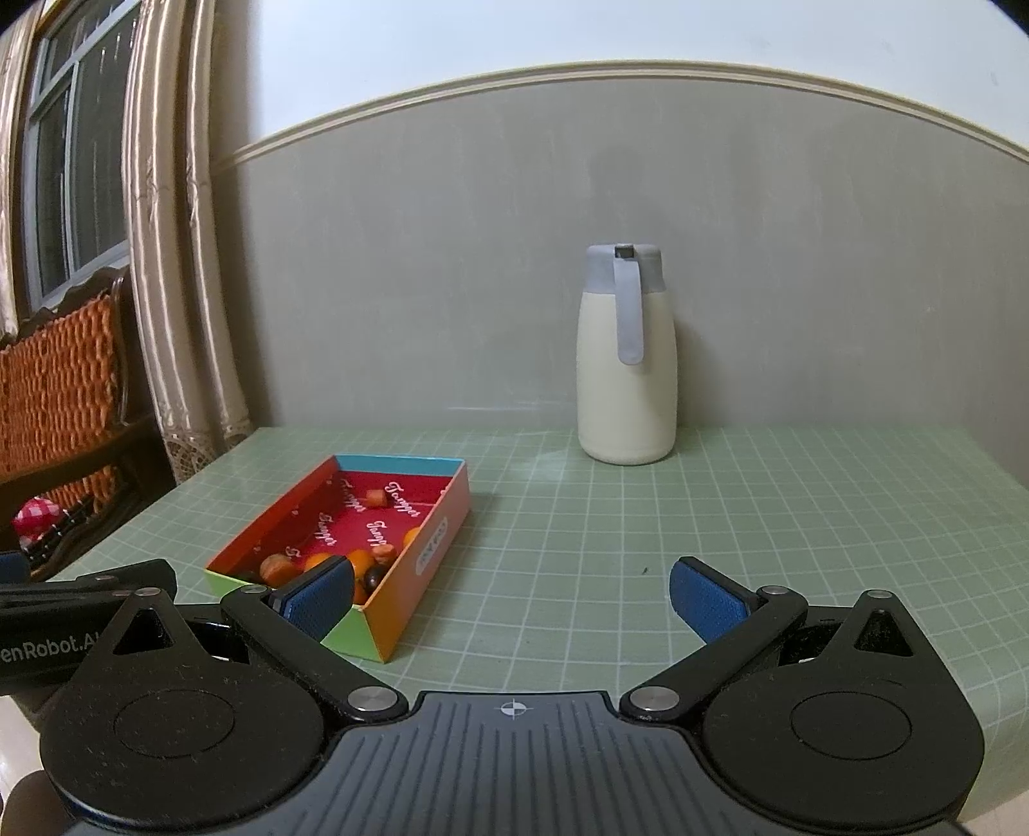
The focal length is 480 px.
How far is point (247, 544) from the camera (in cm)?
38.8
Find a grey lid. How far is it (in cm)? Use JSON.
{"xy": [602, 253], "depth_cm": 51.4}
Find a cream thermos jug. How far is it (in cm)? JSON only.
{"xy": [627, 361], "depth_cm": 49.1}
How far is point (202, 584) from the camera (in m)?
0.40
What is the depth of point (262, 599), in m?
0.09
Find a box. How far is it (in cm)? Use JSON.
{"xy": [319, 515], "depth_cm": 50.3}
